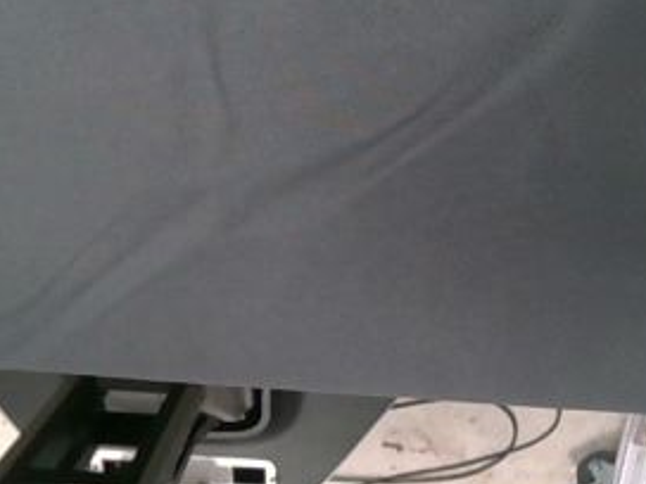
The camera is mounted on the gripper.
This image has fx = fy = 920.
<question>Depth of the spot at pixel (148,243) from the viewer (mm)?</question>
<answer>239 mm</answer>
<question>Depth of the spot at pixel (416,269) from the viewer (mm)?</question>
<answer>238 mm</answer>
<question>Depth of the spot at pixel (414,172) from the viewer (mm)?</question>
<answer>225 mm</answer>
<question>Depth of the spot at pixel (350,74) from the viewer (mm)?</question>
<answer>214 mm</answer>
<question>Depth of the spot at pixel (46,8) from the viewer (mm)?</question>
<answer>211 mm</answer>
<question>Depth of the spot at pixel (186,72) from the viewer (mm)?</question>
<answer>216 mm</answer>
